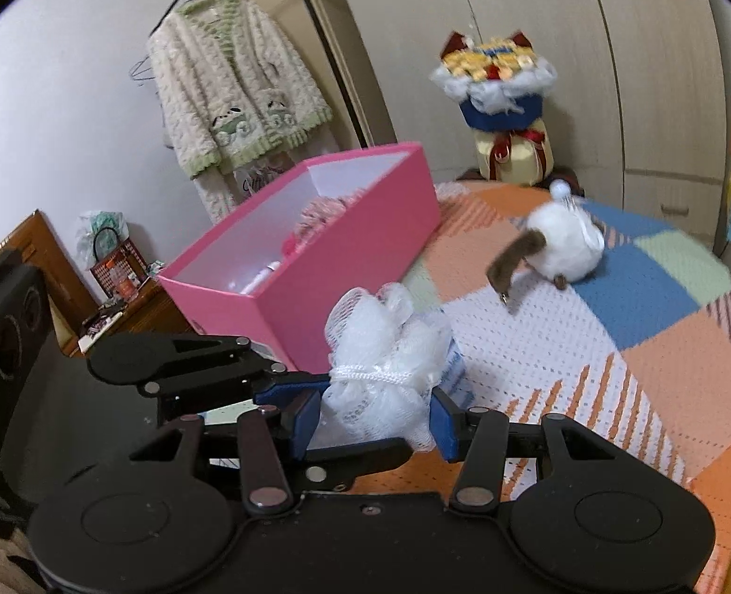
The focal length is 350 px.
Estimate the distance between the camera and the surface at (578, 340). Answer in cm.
Approx. 23.7 cm.
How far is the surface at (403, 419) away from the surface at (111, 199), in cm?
Approx. 162.5 cm.
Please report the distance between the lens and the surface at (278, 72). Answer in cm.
Approx. 100.8 cm.
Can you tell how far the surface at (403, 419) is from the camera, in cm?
Approx. 12.9 cm.
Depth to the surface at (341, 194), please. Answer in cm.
Approx. 50.6 cm.
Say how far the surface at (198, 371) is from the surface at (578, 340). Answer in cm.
Approx. 26.2 cm.
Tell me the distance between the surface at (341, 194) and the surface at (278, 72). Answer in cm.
Approx. 84.8 cm.
